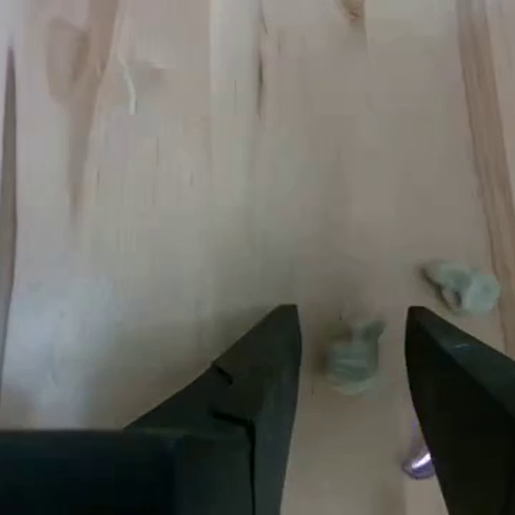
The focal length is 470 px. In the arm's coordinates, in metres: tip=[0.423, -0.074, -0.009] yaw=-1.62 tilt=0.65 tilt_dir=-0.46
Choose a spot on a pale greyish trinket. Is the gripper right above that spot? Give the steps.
Pale greyish trinket: pixel (354, 355)
Going straight down, the gripper lands at: (362, 334)
Error right in the image ≈ -0.003 m
Error up in the image ≈ -0.004 m
Image right, in the arm's axes = (cos(yaw), sin(yaw)) = (cos(-1.62), sin(-1.62)) = (-0.049, -0.999)
Image up, in the arm's axes = (-sin(yaw), cos(yaw)) = (0.999, -0.049)
Move = error right * image right + error up * image up = -0.003 * (-0.049, -0.999) + (-0.004) * (0.999, -0.049) = (-0.004, 0.003) m
Goal = tip + move = (0.423, -0.074) + (-0.004, 0.003) = (0.419, -0.071) m
Distance to move = sqrt((-0.004)^2 + 0.003^2) = 0.005 m
Lined up (within 0.02 m)? 0.005 < 0.02, so yes
